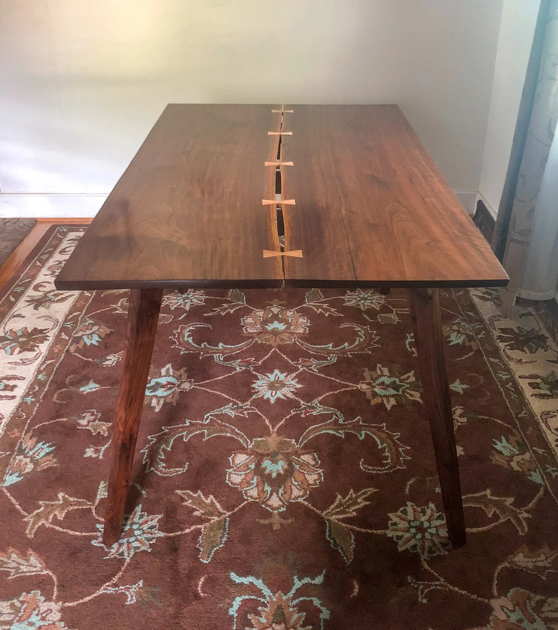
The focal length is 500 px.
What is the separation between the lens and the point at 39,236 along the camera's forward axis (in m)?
2.45

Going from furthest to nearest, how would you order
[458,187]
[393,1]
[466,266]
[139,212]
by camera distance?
[458,187], [393,1], [139,212], [466,266]

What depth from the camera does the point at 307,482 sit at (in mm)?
1252

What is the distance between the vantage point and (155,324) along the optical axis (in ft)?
3.43

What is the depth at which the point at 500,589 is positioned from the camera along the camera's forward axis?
3.36 ft

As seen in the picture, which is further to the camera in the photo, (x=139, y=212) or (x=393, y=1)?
(x=393, y=1)

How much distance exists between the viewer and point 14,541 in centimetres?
113

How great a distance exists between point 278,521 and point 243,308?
0.93m

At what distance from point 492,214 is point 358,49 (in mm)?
944

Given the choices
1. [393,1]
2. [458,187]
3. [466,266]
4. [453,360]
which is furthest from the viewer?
[458,187]

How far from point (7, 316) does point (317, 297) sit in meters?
1.19

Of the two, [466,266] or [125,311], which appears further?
[125,311]

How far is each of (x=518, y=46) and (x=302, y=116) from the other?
3.01 ft

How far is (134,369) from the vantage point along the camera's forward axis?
3.39ft

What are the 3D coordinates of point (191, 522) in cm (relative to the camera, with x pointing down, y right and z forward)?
(48, -20, 116)

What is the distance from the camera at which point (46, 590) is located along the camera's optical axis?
1039mm

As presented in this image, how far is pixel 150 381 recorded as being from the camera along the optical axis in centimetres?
157

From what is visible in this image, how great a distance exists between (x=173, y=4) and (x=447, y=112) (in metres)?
1.29

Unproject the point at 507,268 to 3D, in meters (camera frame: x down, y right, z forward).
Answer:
(-0.16, 0.80, 1.74)

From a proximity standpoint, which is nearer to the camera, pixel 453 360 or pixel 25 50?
pixel 453 360

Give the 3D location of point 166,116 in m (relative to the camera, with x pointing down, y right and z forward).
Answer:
(-0.72, -0.41, 1.83)

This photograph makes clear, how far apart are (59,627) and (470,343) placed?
4.62 feet

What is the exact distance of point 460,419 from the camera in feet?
4.64
